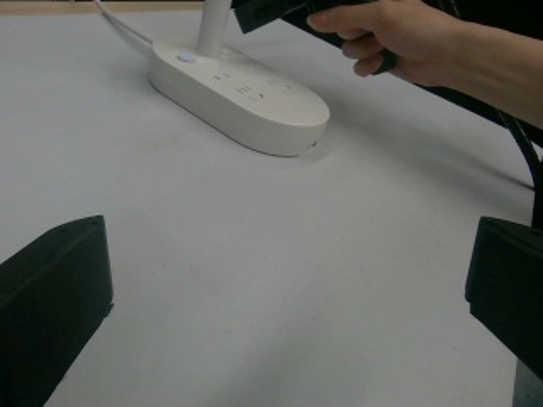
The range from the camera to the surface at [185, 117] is 30.0 cm.
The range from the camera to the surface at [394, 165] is 34.6 cm.
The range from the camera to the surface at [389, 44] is 32.7 cm.
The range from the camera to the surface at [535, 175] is 40.1 cm.
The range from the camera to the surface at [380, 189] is 30.7 cm.
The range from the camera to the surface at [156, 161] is 24.7 cm.
